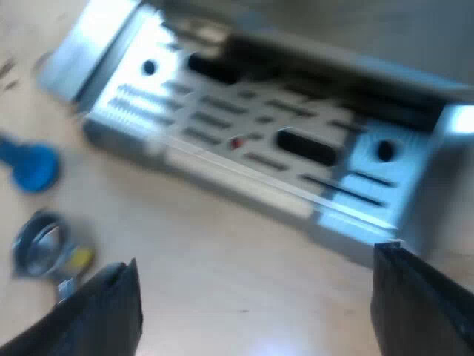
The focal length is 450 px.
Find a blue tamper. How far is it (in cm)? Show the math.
Location: (29, 165)
Edge pixels: (21, 189), (32, 142)
Apparent size = √((32 − 21)² + (189 − 142)²) = 48 px
True size ≈ 4.7 cm
Distance from the camera = focal length × true size / apparent size = 450 × 4.7 / 48 = 44.1 cm
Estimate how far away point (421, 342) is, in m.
0.088
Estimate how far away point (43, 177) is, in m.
0.445
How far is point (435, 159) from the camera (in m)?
0.327
